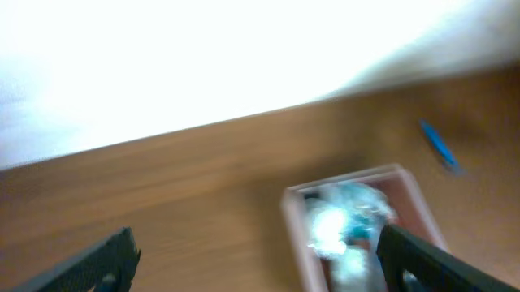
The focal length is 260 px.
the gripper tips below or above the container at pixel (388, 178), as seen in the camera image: below
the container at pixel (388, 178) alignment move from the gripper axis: 222 millimetres to the right; 179 millimetres down
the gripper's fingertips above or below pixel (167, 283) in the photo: above
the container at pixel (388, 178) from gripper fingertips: 427 millimetres
